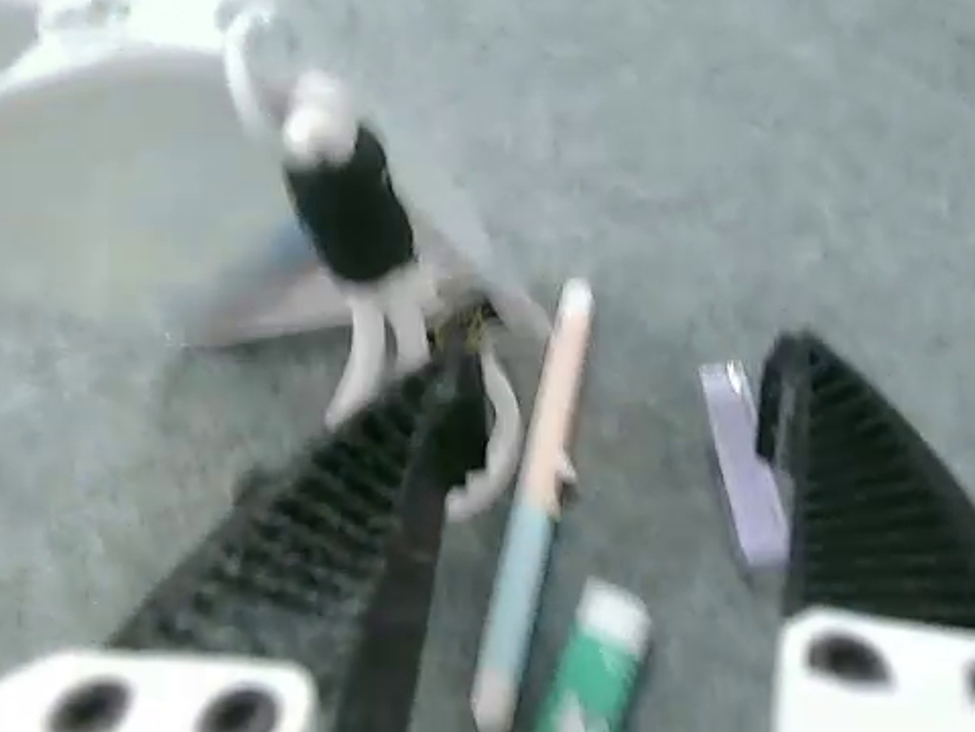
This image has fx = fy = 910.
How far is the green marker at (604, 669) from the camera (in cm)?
25.0
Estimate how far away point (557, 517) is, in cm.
28.5
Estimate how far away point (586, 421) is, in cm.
30.5
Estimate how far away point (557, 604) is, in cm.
27.8
